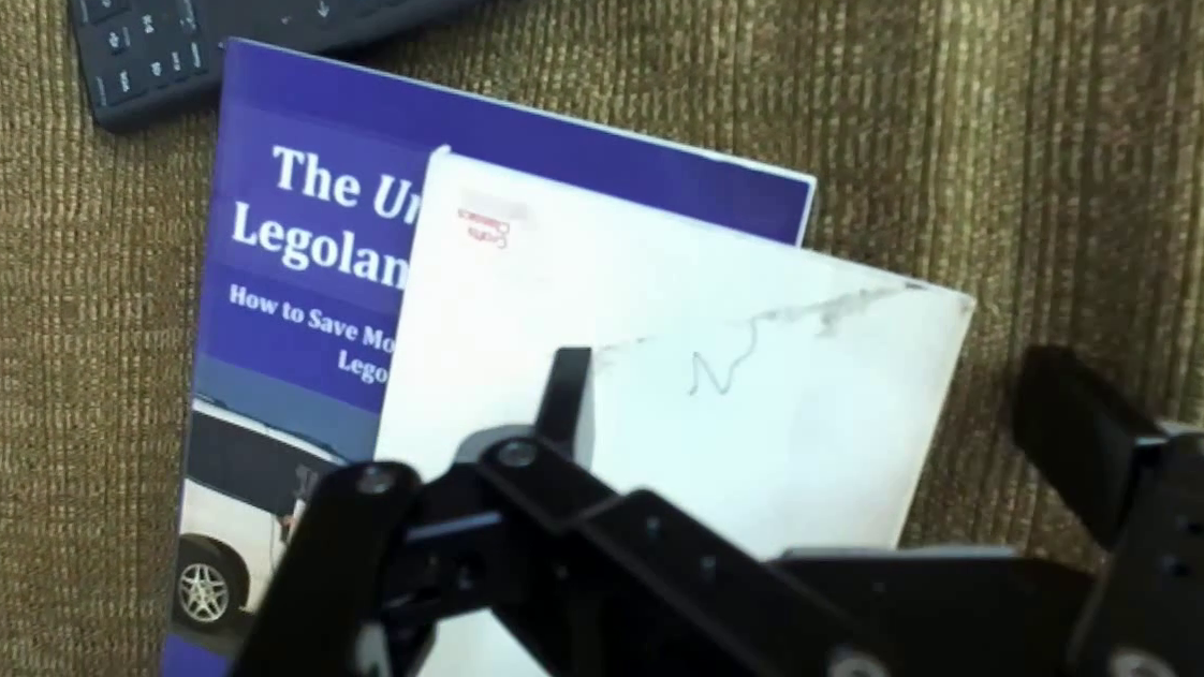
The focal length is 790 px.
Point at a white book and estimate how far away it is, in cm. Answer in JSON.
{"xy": [778, 351], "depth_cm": 17.0}
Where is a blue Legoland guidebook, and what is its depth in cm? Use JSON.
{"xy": [334, 128], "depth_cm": 20.0}
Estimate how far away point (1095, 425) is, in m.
0.13
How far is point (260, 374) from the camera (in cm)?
21.9
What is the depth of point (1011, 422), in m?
0.16
